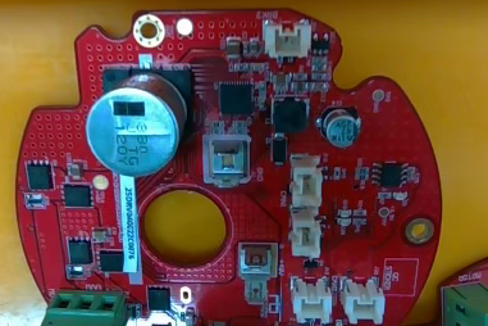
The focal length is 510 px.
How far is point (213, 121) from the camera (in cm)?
10.2
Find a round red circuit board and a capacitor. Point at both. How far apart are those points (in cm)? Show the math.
Round red circuit board: pixel (368, 199), depth ≈ 10.6 cm
Capacitor: pixel (144, 122), depth ≈ 8.7 cm
Gap in the image plane ≈ 4.7 cm
Depth gap = 10.6 - 8.7 = 1.9 cm
Total distance = sqrt(gap in the image plane^2 + depth gap^2) = sqrt(4.7^2 + 1.9^2) = 5.1 cm
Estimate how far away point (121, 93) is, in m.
0.085
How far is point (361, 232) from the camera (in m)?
0.108
